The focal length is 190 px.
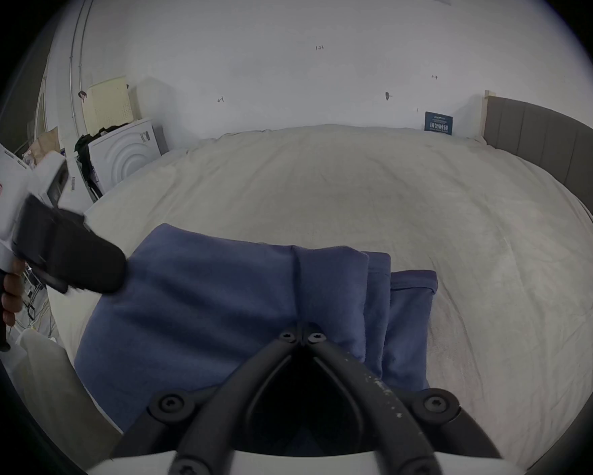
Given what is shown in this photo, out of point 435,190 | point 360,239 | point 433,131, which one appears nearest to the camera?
point 360,239

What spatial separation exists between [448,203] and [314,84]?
97.7cm

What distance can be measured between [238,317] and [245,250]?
0.049 metres

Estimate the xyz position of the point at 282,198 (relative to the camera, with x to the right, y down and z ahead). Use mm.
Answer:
(-19, -53, 259)

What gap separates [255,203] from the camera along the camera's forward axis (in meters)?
0.257

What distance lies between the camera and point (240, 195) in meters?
0.284

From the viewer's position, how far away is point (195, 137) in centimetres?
114.9

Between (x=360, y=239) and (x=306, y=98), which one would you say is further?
(x=306, y=98)

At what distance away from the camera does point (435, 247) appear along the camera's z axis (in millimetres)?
158

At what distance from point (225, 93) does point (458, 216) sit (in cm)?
131.0

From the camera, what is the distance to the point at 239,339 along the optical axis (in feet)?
0.337

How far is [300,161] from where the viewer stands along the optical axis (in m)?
0.373

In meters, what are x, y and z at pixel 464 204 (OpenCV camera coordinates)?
(0.241, -0.050, 0.201)

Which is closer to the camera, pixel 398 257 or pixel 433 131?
pixel 398 257

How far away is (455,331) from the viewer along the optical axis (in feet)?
0.312

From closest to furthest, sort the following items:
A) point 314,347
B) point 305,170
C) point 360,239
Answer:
point 314,347, point 360,239, point 305,170

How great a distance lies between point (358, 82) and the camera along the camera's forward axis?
0.743m

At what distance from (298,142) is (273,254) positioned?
0.493 metres

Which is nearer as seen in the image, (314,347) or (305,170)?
(314,347)

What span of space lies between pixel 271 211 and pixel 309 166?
159 mm

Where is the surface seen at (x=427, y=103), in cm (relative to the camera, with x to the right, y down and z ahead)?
(68.6, -72.7, 68.9)

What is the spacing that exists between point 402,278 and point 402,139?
1.930ft

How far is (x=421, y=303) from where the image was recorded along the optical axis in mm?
107
